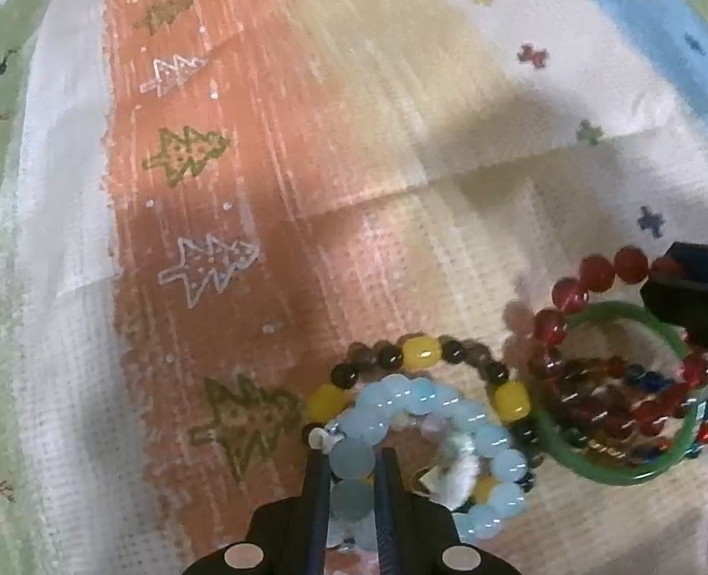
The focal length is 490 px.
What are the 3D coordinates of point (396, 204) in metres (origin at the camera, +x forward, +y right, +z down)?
(0.200, 0.018, -0.035)

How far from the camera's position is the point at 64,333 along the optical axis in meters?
0.183

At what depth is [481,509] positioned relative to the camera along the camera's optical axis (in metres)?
0.125

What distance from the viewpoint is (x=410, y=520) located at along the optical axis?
85 millimetres

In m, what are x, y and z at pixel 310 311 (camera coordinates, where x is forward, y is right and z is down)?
(0.181, -0.016, 0.009)

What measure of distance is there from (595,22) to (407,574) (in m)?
0.318

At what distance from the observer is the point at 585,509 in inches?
5.76

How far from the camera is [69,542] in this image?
0.483 ft

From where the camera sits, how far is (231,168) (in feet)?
0.697

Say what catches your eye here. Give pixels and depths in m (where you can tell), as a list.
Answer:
- brown-and-yellow bead bracelet [420, 353]
- green bangle [602, 471]
- pale blue bracelet [420, 412]
- striped cloth [381, 64]: 0.235 m

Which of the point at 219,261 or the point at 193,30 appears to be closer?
the point at 219,261

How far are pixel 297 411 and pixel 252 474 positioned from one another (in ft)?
0.089

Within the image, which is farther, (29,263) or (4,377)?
(29,263)

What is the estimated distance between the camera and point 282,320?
0.180m

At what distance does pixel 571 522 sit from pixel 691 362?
0.071 metres

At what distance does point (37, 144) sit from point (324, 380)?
22.1 centimetres

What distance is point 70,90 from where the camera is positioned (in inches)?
9.77

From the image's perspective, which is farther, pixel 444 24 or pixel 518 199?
pixel 444 24
